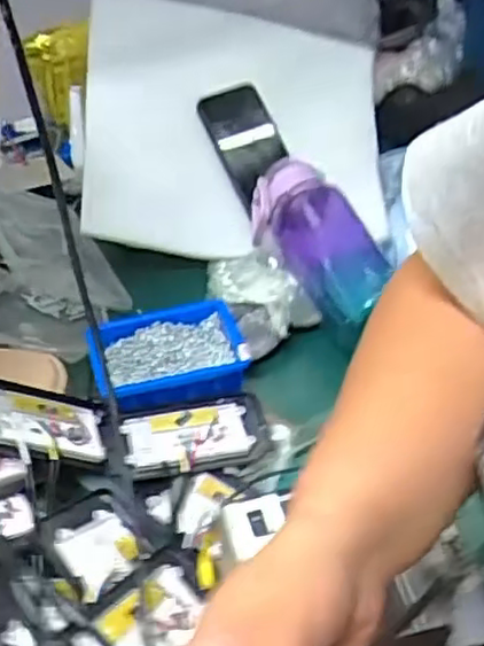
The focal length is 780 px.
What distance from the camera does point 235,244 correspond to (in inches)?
40.62

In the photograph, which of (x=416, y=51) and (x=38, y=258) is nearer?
(x=38, y=258)

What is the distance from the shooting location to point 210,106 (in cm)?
99.1

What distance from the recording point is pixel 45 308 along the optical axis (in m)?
0.891

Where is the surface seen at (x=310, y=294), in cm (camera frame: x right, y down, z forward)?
(7.5, -2.9, 88.2)

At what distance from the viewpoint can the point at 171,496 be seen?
2.305 feet

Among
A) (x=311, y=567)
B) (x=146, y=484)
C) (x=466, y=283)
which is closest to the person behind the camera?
(x=311, y=567)

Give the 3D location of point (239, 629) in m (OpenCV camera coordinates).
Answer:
(-0.001, 0.132, 0.322)

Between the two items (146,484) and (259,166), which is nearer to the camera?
(146,484)

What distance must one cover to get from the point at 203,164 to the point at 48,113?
216 millimetres

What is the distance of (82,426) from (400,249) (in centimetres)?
42.0

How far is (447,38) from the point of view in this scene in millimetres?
1185

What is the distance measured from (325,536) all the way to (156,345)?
1.540 feet

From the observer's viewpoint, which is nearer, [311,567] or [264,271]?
[311,567]

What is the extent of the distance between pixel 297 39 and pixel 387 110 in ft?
0.500

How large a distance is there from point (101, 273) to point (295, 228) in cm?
22.0

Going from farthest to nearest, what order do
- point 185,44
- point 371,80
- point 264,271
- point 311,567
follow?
1. point 371,80
2. point 185,44
3. point 264,271
4. point 311,567

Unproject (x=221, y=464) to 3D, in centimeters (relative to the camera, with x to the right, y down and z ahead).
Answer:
(-1.9, 13.2, 71.8)

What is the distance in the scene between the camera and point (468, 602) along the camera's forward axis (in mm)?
559

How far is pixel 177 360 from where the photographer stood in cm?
78.5

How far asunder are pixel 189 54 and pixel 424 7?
1.397 feet

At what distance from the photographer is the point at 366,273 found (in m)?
0.883

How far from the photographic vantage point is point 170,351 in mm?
791
